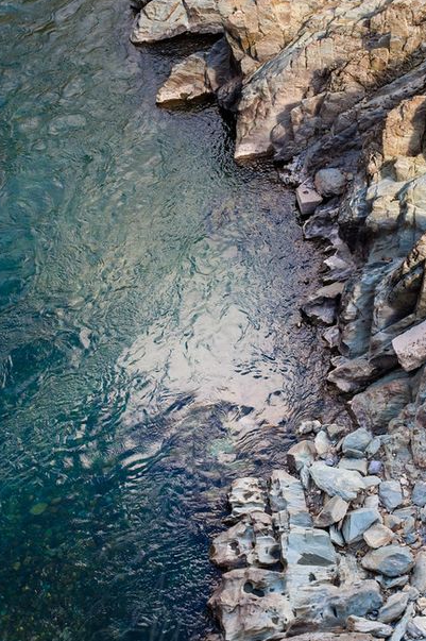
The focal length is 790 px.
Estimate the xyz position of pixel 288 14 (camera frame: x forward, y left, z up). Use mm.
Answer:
(22447, -2130, 8639)

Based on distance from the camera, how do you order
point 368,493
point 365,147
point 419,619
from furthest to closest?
1. point 365,147
2. point 368,493
3. point 419,619

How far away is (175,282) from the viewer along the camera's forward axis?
17.8 m

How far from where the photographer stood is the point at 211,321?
16908mm

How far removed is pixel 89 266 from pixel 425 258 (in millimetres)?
7926

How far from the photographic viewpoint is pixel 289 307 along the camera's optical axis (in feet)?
56.4

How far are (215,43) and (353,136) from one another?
798 centimetres

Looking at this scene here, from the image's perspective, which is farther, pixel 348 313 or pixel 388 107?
pixel 388 107

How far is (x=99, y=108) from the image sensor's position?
23.1m

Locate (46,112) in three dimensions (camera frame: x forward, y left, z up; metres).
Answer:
(23.01, 4.82, 6.02)

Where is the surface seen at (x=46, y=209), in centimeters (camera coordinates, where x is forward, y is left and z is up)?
(1981, 416, 275)

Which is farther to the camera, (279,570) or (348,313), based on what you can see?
(348,313)

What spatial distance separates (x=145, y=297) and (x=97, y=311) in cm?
111

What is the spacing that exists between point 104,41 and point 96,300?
12098 mm

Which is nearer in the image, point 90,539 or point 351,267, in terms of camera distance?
point 90,539

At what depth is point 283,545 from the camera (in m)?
12.1

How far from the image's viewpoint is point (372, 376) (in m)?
14.6

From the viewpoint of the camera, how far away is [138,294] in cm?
1753

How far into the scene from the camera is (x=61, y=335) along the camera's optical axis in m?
16.7

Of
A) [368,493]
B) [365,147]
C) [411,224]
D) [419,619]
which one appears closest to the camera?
[419,619]

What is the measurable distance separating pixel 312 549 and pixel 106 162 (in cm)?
1284

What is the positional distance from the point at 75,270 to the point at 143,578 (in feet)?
25.9

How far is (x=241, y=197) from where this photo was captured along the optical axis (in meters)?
20.1
